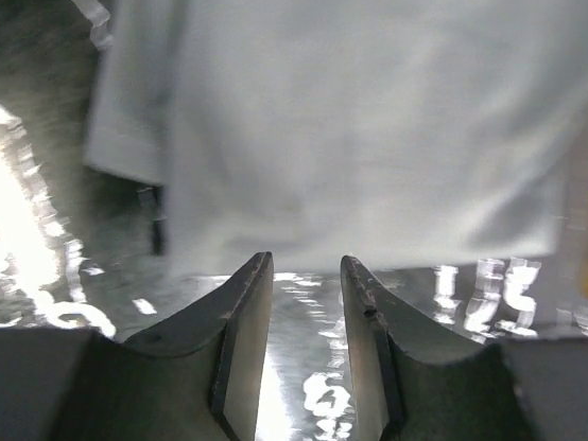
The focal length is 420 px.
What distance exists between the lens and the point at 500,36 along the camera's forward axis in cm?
17.6

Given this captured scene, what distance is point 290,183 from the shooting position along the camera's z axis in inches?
6.41

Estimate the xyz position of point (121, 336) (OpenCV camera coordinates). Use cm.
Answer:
(-7.6, 5.1, 18.6)

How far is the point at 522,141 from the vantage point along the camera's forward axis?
19.5 cm

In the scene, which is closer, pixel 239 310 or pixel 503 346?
pixel 503 346

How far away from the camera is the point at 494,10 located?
17.1 centimetres

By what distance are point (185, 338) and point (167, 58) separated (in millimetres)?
108

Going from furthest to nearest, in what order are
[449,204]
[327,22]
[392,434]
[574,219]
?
[574,219]
[449,204]
[327,22]
[392,434]

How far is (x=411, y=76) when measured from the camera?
0.163 metres

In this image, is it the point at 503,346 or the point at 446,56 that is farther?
the point at 446,56

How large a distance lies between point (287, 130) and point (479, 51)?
0.312ft

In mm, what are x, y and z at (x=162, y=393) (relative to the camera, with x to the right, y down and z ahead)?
(-16, 21, 51)

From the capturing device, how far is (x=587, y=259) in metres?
0.327

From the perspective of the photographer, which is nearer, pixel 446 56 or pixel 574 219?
pixel 446 56

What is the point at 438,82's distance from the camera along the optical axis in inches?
6.68

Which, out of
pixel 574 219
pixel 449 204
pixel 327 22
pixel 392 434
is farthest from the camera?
pixel 574 219

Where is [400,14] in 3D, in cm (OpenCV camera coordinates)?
(4.1, -7.9, 15.4)

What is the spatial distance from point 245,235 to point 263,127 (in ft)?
0.154

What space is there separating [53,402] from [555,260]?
351 mm

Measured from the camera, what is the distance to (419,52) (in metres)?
0.162

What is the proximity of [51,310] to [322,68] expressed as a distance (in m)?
0.142

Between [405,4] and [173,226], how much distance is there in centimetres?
12.7

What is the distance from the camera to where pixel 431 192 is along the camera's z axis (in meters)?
0.183
